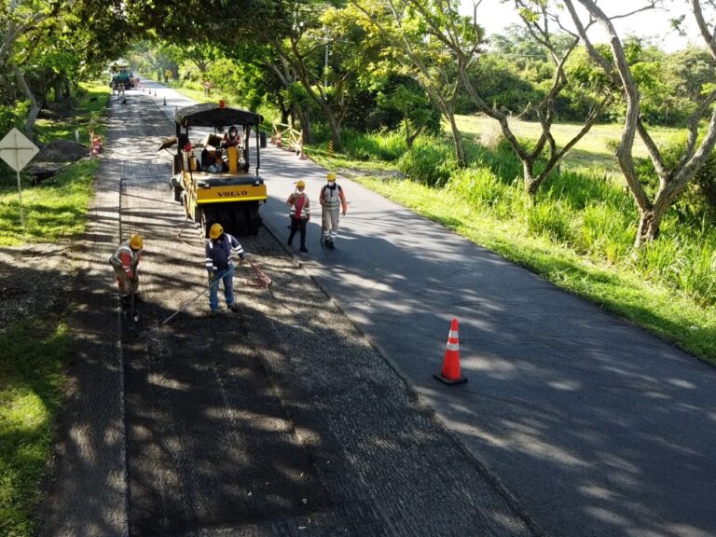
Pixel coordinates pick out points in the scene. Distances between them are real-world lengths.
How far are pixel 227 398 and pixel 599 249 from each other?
9.78 m

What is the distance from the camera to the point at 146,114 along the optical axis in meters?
42.3

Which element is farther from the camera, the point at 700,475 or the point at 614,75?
the point at 614,75

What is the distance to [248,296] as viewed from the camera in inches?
400

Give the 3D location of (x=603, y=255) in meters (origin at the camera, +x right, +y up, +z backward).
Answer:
(5.42, 0.28, -13.49)

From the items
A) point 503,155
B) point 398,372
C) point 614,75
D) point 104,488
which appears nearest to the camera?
point 104,488

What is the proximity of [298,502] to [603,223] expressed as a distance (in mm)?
11164

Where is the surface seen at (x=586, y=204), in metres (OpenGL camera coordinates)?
(5.87, 1.65, -15.64)

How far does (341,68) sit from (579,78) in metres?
15.3

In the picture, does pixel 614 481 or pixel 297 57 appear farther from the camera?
pixel 297 57

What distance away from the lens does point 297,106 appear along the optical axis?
99.3 ft

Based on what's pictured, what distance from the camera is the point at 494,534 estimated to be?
506 centimetres

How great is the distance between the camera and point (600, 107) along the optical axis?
16878 millimetres

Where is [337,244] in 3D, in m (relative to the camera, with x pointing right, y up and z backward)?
(-0.49, 0.55, -13.53)

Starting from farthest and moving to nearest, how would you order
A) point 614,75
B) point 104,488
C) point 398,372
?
point 614,75
point 398,372
point 104,488

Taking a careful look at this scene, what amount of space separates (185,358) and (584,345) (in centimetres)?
576

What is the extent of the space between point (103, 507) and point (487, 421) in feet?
13.5

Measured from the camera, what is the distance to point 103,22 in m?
11.6

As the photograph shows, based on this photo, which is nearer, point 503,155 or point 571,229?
point 571,229

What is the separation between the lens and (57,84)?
147 feet

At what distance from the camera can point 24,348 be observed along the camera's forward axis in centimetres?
777

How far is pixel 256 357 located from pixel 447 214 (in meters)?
10.00

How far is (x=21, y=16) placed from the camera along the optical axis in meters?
18.5
